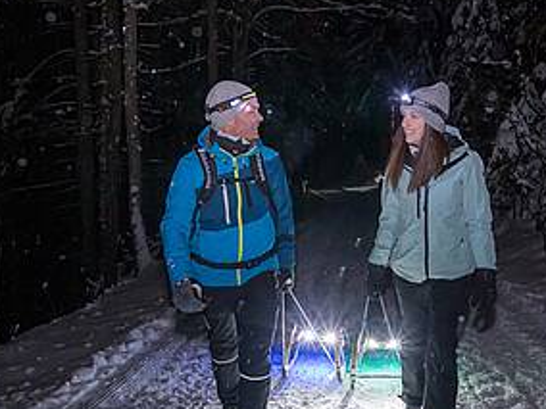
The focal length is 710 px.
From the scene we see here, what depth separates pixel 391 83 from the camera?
30.3 m

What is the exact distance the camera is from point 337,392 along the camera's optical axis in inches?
242

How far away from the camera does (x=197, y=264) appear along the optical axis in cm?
469

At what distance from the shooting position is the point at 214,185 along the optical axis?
4574mm

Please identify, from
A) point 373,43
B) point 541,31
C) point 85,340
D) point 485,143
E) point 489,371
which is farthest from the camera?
point 373,43

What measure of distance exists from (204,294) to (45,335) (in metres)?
4.48

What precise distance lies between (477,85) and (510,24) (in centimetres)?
177

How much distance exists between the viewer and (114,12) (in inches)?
620

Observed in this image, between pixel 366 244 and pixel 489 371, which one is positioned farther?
pixel 366 244

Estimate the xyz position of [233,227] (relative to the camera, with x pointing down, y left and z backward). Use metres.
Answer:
(0.15, 0.25, -4.64)

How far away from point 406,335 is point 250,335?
1082 mm

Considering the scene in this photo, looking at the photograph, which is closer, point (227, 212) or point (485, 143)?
point (227, 212)

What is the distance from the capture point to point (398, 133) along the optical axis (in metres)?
4.73

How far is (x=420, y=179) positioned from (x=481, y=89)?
15575 millimetres

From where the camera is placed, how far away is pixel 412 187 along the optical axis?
4.51 metres

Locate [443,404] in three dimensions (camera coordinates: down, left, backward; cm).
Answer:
(131, -112, -457)

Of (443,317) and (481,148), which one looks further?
(481,148)

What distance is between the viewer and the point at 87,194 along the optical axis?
19.3 m

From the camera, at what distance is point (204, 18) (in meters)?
21.4

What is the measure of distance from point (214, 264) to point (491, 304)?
1.81 meters

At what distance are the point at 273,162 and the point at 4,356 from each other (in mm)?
4260

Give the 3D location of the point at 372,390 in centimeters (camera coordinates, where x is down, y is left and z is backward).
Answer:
(164, -87, -617)

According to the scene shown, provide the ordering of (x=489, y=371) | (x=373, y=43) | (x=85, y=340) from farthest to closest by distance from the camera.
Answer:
(x=373, y=43) → (x=85, y=340) → (x=489, y=371)
